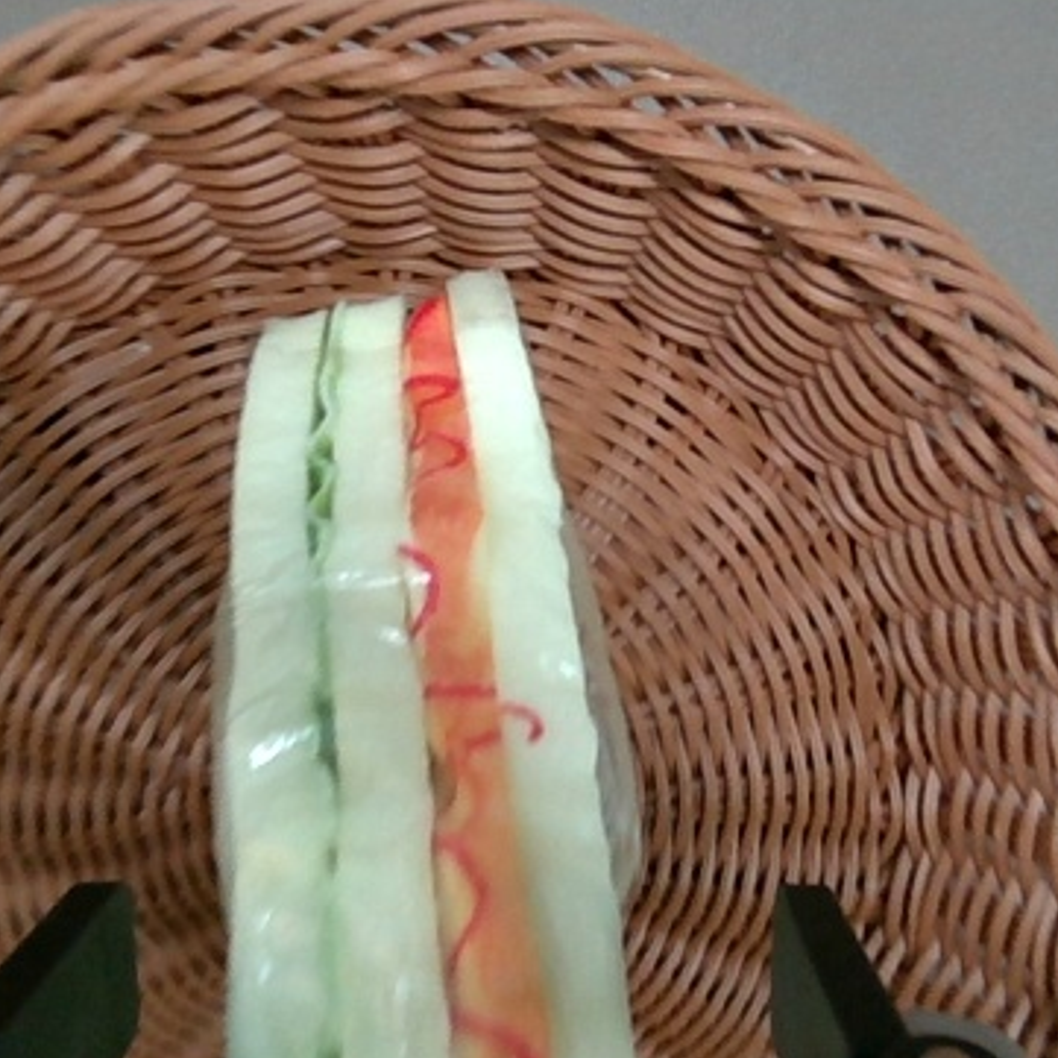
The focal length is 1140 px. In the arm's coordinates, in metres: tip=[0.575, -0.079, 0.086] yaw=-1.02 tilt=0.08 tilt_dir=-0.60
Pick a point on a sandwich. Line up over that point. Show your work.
Sandwich: pixel (426, 792)
Spot straight below the gripper: (463, 909)
Gap right in the picture ≈ -0.004 m
Gap up in the picture ≈ 0.024 m
Picture right, in the arm's axes = (cos(yaw), sin(yaw)) = (cos(-1.02), sin(-1.02)) = (0.523, -0.852)
Picture up, in the arm's axes = (-sin(yaw), cos(yaw)) = (0.852, 0.523)
Move = gap right × picture right + gap up × picture up = -0.004 × (0.523, -0.852) + 0.024 × (0.852, 0.523) = (0.018, 0.016) m
Goal = tip + move = (0.575, -0.079) + (0.018, 0.016) = (0.593, -0.063) m
Length of the move = √(0.018² + 0.016²) = 0.024 m
Lined up before the move (within 0.02 m)? 0.024 ≥ 0.02, so no
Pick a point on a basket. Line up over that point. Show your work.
Basket: pixel (892, 561)
Spot straight below the gripper: (463, 909)
Gap right in the picture ≈ 0.087 m
Gap up in the picture ≈ 0.039 m
Picture right, in the arm's axes = (cos(yaw), sin(yaw)) = (cos(-1.02), sin(-1.02)) = (0.523, -0.852)
Picture up, in the arm's axes = (-sin(yaw), cos(yaw)) = (0.852, 0.523)
Move = gap right × picture right + gap up × picture up = 0.087 × (0.523, -0.852) + 0.039 × (0.852, 0.523) = (0.079, -0.054) m
Goal = tip + move = (0.575, -0.079) + (0.079, -0.054) = (0.654, -0.133) m
Length of the move = √(0.079² + (-0.054)²) = 0.096 m
Lined up before the move (within 0.02 m)? 0.096 ≥ 0.02, so no
